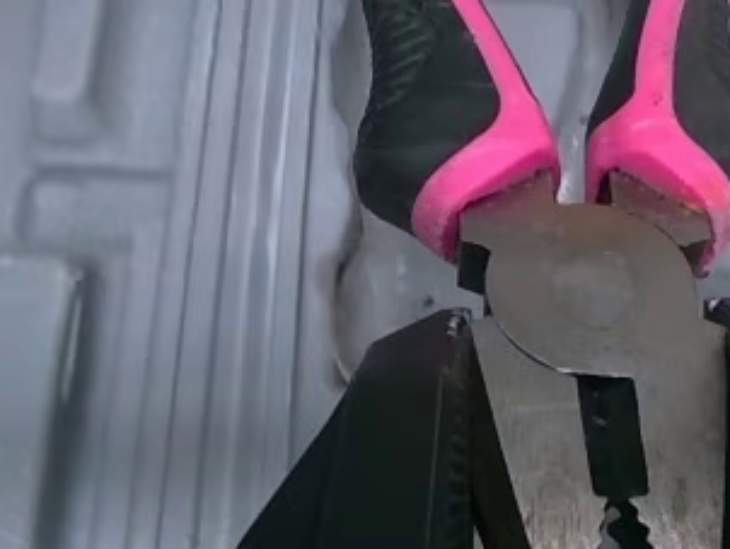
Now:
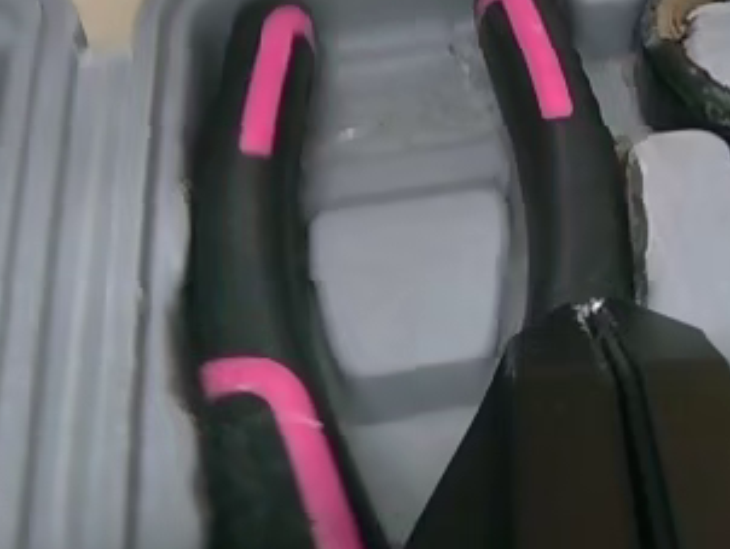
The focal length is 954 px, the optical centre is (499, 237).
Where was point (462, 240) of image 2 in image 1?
[544, 42]
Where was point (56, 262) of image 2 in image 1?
out of view
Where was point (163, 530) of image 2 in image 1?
[326, 198]
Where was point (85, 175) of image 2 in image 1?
out of view
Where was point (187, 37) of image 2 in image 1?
out of view
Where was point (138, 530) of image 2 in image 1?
[310, 194]
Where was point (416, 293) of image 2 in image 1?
hidden
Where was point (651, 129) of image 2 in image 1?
out of view
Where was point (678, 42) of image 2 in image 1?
out of view
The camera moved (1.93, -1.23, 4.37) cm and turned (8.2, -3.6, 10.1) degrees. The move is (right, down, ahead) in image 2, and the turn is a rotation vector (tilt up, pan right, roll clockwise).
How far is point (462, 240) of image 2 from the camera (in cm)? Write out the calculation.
Match in image 1: (544, 42)
Lens distortion: small
Corrected for the turn = (544, 42) rotated by (-8.2, 3.6, -10.1) degrees = (580, 170)
Shift in x = 580 - 462 = 118 px
Pixels from centre = 580 - 499 = 81 px
Depth = (focal length * move right - pixels from centre * move ahead) / shift = (954 * 1.93 - 81 * 4.37) / 118 = (1841.22 - 353.97) / 118 = 1487.25 / 118 = 12.6 cm
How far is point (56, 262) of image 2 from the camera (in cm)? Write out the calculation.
Match in image 1: out of view, so can't triangulate
Depth by eye ~ 11.4 cm
